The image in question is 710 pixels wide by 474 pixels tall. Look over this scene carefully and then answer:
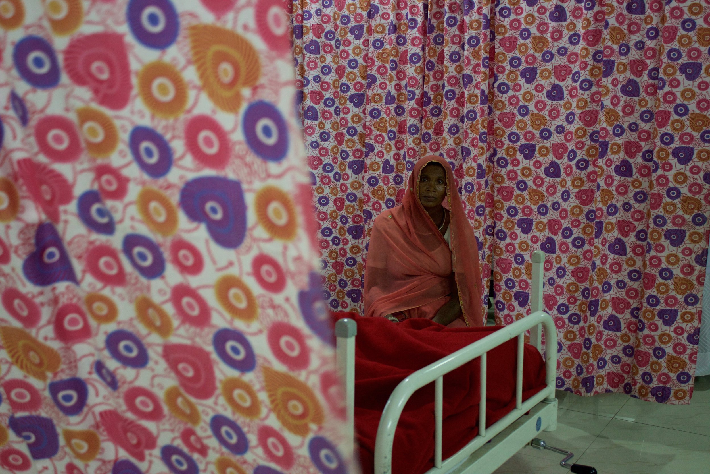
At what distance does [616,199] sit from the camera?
2.81m

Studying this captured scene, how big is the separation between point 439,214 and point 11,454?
84.4 inches

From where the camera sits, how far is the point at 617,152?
9.12ft

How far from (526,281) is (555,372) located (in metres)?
1.03

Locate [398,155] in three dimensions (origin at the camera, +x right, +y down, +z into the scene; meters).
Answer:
(0.27, -0.50, 3.43)

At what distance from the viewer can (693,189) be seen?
2648 mm

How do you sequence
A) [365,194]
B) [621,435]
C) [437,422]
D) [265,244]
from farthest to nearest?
[365,194] > [621,435] > [437,422] > [265,244]

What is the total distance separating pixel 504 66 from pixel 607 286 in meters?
1.28

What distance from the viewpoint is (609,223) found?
2826 mm

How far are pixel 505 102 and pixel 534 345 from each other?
1.45 metres

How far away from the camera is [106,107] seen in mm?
817

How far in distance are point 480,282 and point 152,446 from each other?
1.95 m

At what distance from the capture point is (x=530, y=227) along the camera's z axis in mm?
2994

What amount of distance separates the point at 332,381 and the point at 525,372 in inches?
54.8

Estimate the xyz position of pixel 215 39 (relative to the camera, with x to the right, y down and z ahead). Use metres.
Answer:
(-0.19, -0.26, 0.74)

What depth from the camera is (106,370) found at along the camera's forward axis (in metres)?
0.91

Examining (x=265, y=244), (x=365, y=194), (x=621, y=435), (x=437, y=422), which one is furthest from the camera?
(x=365, y=194)

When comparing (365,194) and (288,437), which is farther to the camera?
(365,194)

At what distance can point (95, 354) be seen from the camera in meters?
0.91

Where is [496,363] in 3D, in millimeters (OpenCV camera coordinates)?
(471, 420, 1838)

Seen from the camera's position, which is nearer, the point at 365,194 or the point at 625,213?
the point at 625,213

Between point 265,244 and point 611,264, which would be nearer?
point 265,244

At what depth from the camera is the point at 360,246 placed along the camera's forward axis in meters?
3.63
